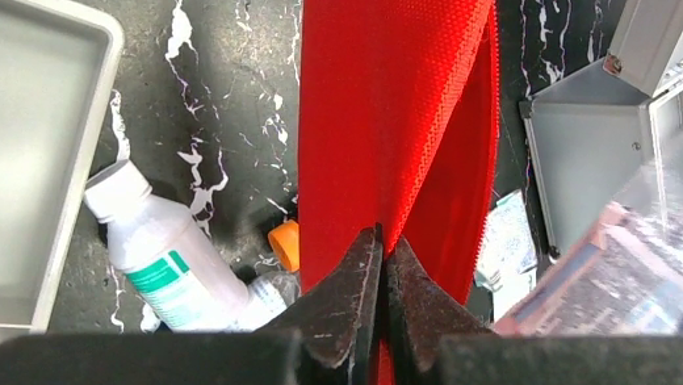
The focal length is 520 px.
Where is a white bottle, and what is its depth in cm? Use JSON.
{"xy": [158, 246], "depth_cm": 25.1}
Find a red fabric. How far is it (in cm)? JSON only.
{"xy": [401, 49], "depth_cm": 12.8}
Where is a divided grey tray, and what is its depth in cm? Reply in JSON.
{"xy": [50, 49], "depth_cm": 24.9}
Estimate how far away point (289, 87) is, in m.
0.32
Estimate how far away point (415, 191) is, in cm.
12.3
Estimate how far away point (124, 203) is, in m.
0.25
